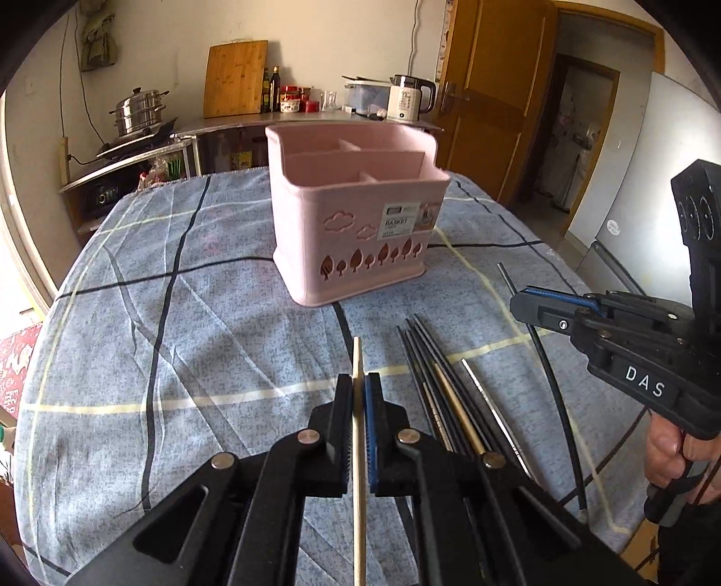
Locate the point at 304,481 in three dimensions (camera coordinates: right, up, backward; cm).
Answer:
(-1.4, -4.6, -6.3)

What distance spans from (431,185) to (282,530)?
24.0 centimetres

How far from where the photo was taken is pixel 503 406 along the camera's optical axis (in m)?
0.189

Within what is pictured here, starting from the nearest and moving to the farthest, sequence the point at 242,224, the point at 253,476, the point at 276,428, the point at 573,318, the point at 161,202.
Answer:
the point at 253,476, the point at 573,318, the point at 276,428, the point at 242,224, the point at 161,202

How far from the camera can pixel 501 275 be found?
0.304 meters

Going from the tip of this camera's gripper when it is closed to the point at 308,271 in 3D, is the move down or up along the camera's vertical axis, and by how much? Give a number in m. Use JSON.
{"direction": "up", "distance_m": 0.066}

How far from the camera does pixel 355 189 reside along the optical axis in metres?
0.182

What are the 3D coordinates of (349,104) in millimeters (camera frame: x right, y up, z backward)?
(-38, 1105, -1192)

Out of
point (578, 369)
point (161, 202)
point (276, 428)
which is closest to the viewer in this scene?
point (276, 428)

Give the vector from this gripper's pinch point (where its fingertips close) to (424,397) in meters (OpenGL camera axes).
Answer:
(0.050, -0.028, -0.060)

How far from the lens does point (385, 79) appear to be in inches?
45.90

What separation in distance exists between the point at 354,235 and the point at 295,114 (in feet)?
3.996

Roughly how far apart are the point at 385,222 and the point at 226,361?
0.549 ft

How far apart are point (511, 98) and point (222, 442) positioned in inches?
73.78

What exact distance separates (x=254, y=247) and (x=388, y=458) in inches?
10.86

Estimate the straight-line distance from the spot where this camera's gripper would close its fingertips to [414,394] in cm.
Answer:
8.1

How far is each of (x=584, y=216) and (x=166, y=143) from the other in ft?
10.698

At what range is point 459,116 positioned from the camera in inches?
44.19

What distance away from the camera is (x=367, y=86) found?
102.8cm

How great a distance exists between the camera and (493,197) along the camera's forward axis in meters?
1.605

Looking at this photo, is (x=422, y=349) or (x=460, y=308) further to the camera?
(x=460, y=308)

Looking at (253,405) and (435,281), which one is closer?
(253,405)

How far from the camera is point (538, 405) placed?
0.620 ft

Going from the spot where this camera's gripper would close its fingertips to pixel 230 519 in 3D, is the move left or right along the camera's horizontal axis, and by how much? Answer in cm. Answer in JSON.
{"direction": "left", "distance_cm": 3.0}

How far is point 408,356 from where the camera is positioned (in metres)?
0.214

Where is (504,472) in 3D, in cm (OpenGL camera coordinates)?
(4.0, -4.4, -5.8)

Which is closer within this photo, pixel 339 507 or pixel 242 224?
pixel 339 507
